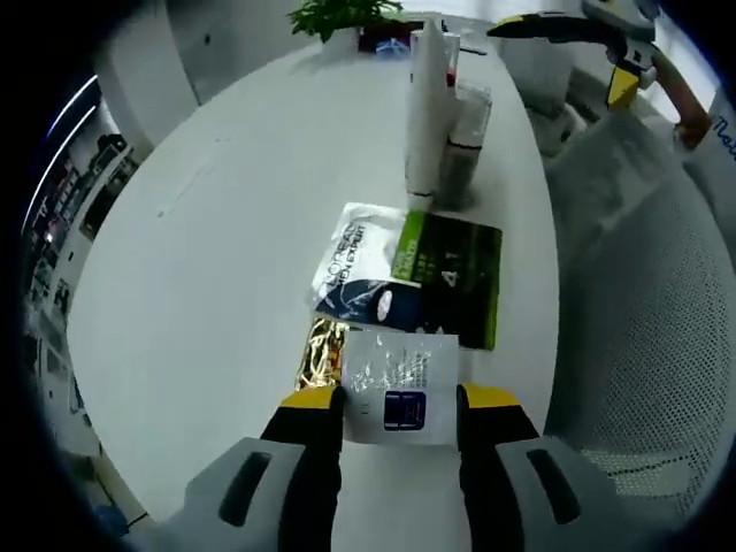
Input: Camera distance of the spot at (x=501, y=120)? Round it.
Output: From the lens, the spot at (x=501, y=120) is about 33 cm away.
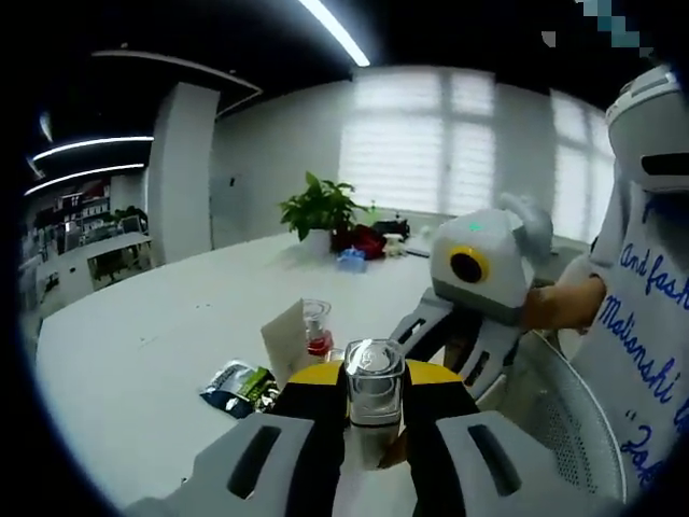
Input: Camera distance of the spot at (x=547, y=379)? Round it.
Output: From the lens, the spot at (x=547, y=379) is about 16 cm away.
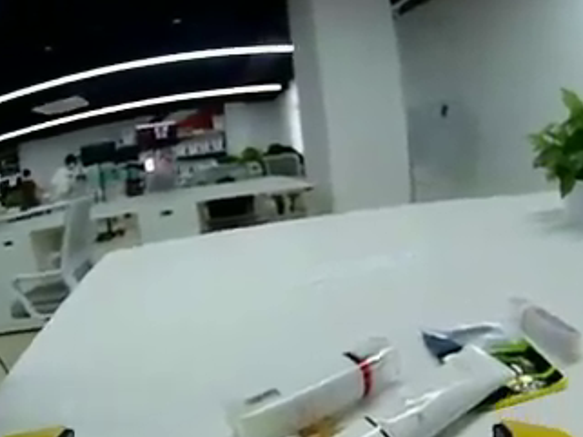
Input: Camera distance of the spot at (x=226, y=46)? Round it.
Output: From the lens, the spot at (x=226, y=46) is about 426 cm away.
